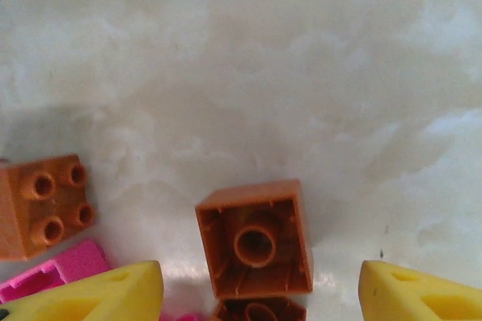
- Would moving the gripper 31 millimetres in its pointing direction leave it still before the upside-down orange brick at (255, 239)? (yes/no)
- no
